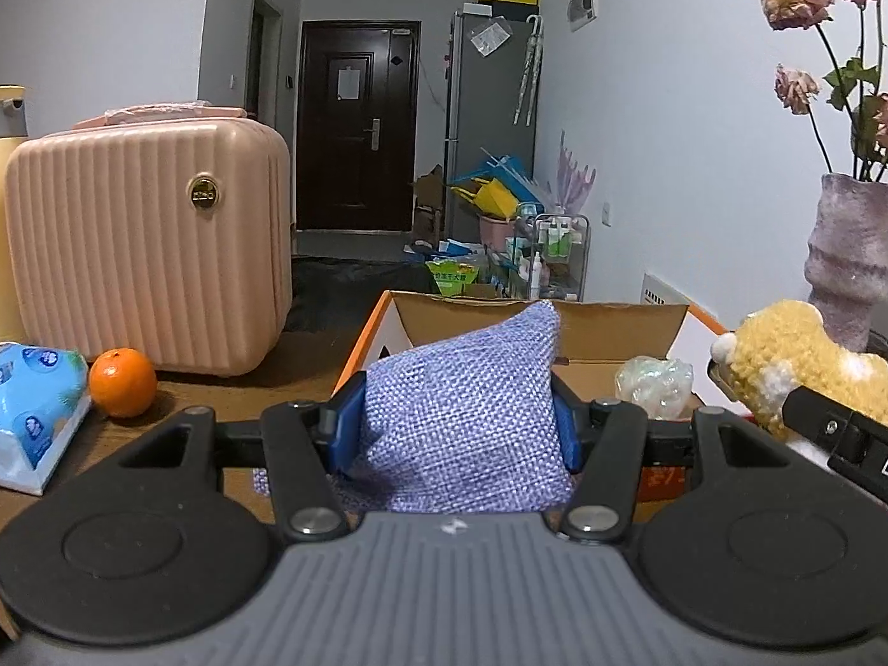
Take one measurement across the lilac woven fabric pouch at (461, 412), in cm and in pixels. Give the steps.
Actual span ≈ 5.0 cm
Endpoints: (364, 420), (554, 406)
Apparent span = √((554 − 364)² + (420 − 406)²) = 191 px
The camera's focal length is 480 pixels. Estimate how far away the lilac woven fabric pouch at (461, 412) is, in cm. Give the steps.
Depth = focal length × actual span / apparent span = 480 × 5.0 / 191 = 12.6 cm
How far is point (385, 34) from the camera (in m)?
4.27
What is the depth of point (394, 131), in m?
4.56
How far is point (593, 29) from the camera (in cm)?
191.2
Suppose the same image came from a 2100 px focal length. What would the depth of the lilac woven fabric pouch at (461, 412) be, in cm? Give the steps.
Depth = focal length × actual span / apparent span = 2100 × 5.0 / 191 = 55.0 cm
